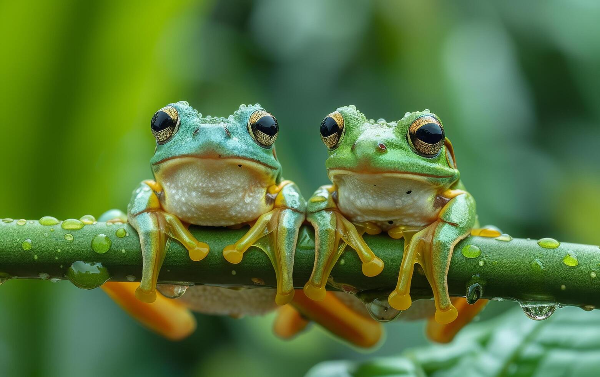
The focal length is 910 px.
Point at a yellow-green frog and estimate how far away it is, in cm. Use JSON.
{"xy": [390, 199], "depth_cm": 16.7}
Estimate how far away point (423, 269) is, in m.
0.157
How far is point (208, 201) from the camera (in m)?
0.167
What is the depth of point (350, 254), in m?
0.154
